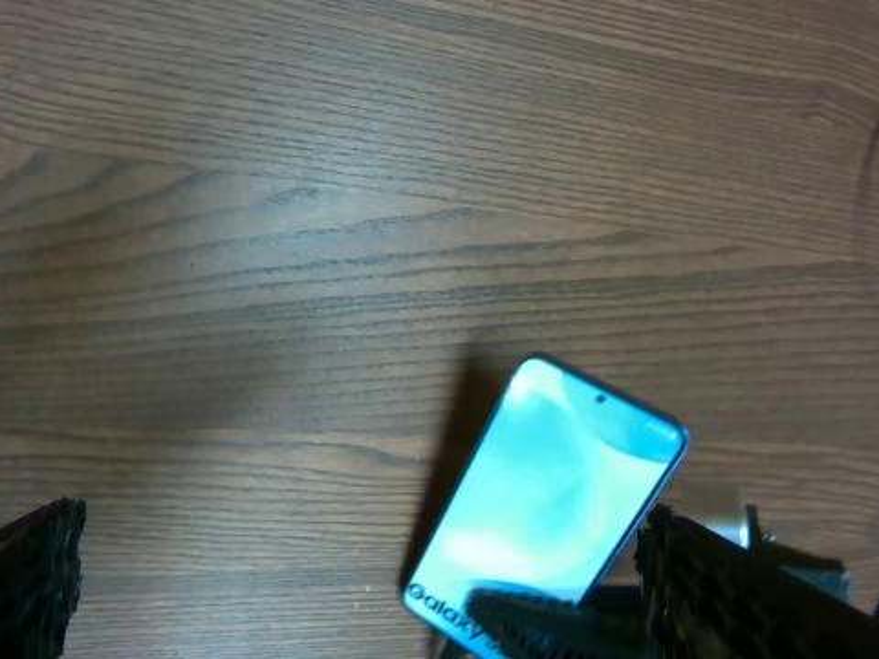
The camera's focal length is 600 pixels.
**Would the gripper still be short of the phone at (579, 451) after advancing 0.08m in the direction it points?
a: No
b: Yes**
b

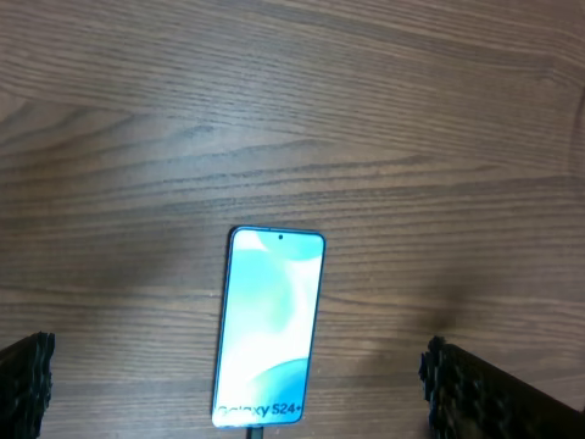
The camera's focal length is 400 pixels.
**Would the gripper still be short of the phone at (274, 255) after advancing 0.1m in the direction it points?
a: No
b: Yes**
b

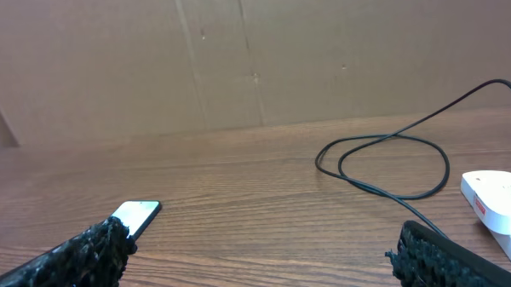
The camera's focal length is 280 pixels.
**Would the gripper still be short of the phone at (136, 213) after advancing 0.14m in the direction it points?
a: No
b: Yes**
b

